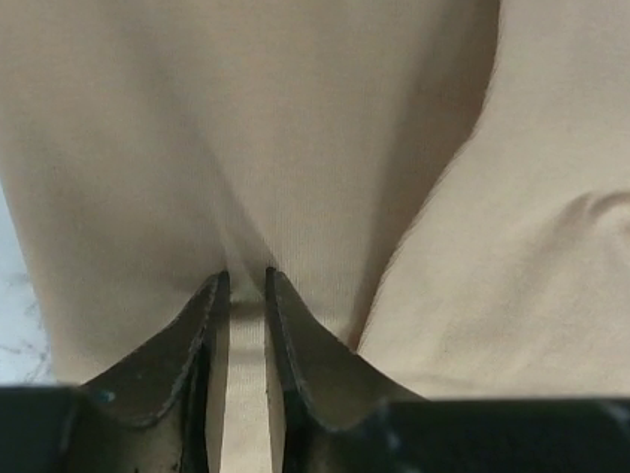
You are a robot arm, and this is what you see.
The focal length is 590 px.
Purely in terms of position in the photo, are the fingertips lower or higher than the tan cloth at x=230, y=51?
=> The fingertips are lower in the photo.
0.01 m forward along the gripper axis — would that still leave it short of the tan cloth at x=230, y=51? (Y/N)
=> Y
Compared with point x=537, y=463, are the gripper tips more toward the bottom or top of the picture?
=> The gripper tips are nearer the top of the picture than point x=537, y=463.
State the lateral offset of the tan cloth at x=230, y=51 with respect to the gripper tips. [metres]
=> Around 0.003 m left.
